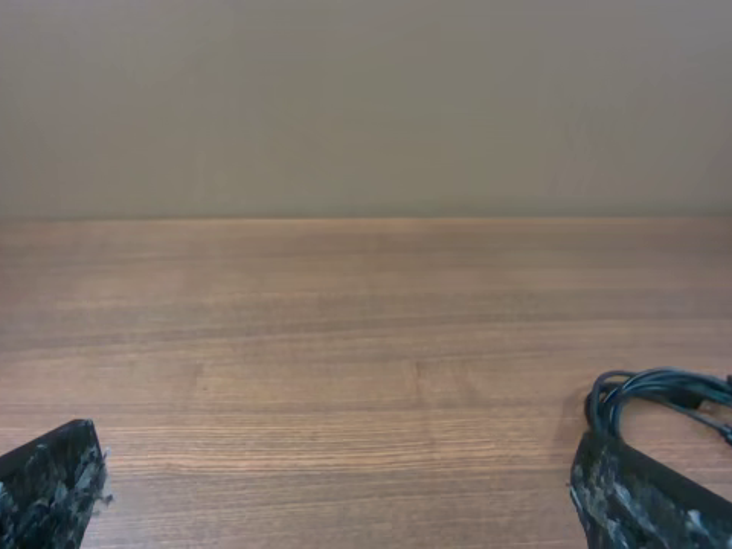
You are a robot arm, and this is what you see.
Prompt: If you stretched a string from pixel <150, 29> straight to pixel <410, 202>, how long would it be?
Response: Approximately 0.354 meters

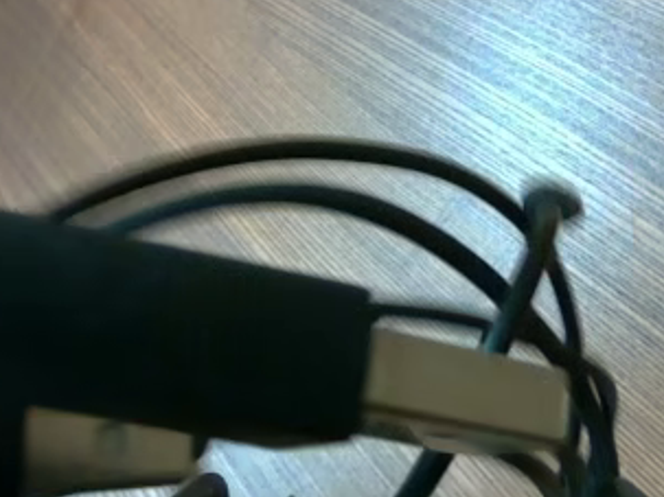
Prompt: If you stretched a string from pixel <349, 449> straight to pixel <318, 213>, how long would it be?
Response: Approximately 0.117 meters

